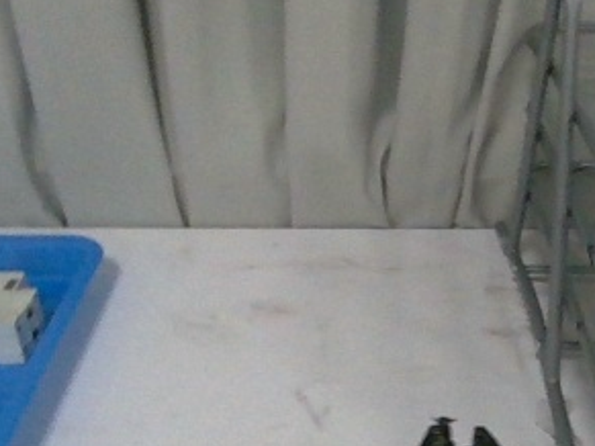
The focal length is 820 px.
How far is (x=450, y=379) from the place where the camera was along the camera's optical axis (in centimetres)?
55.3

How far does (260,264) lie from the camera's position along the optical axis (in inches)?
27.27

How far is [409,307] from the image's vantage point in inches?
24.78

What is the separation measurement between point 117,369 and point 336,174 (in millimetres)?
238

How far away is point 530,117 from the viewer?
0.61 m

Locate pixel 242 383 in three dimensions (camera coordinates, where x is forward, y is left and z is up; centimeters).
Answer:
(56.1, 3.7, -11.0)

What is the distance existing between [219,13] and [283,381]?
0.28 m

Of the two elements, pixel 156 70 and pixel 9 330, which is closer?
pixel 9 330

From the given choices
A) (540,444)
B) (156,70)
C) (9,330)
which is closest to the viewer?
(540,444)

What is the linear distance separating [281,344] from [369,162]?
17.9 centimetres

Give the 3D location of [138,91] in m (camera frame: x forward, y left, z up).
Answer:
(0.657, 0.124, 0.103)

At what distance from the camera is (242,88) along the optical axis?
0.66 m

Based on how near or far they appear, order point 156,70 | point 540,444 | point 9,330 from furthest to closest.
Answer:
1. point 156,70
2. point 9,330
3. point 540,444

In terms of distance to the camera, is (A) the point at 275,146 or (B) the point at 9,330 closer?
(B) the point at 9,330

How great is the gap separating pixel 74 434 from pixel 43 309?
0.13 m

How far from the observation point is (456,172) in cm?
68.3

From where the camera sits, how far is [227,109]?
0.67m

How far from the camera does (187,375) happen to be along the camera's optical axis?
57.2 cm

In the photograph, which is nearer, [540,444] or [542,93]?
[540,444]

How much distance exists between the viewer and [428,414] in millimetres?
526

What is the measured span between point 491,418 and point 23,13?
0.44 m

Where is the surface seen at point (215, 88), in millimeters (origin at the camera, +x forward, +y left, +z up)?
(655, 63, 105)

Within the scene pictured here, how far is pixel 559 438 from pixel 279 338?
0.702 ft
